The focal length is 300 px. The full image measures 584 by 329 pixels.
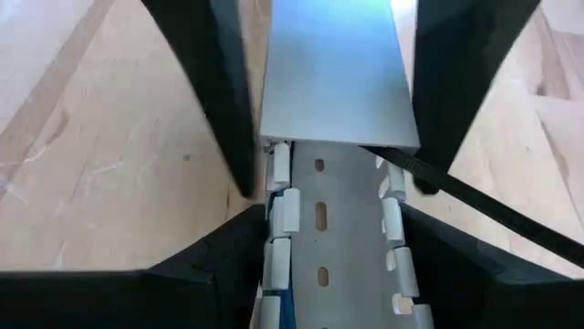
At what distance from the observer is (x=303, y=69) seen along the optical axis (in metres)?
0.098

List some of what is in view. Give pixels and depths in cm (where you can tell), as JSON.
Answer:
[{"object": "black ziptie", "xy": [493, 215]}, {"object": "flat cover", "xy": [338, 73], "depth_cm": 9.8}]

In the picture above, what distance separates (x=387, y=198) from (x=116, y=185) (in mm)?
108

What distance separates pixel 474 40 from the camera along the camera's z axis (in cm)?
6.9

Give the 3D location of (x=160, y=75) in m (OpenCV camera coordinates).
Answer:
(-0.069, -0.048, 0.152)

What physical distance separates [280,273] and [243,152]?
1.52 inches

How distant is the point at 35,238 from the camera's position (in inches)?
4.28

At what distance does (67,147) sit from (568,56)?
0.327 m

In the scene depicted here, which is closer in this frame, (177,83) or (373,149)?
(373,149)

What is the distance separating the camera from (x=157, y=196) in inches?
4.85

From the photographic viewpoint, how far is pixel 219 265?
0.064 meters

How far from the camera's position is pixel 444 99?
78 millimetres

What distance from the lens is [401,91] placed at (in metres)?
0.096

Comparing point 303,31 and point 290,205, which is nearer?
point 290,205

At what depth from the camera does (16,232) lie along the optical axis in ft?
0.357

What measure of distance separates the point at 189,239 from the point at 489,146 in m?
0.165

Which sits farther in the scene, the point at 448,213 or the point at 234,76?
the point at 448,213

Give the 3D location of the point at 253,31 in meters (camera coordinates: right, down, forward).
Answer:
(-0.025, -0.082, 0.179)
